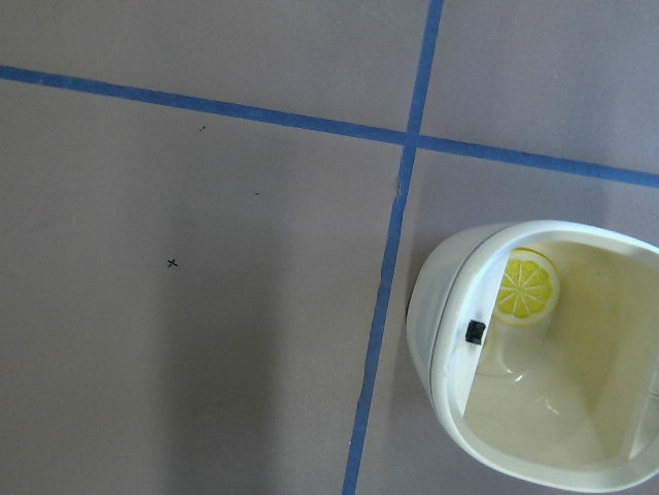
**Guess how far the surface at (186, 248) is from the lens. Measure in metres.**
Roughly 0.370 metres.

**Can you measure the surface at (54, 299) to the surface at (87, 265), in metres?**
Roughly 0.038 metres.

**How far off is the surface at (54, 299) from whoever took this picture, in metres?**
Roughly 0.372 metres.

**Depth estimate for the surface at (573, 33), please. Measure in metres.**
Roughly 0.361 metres.

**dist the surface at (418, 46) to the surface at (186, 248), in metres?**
Roughly 0.235 metres.

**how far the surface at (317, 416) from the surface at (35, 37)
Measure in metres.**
Roughly 0.365 metres.

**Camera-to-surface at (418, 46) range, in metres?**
Roughly 0.362 metres.

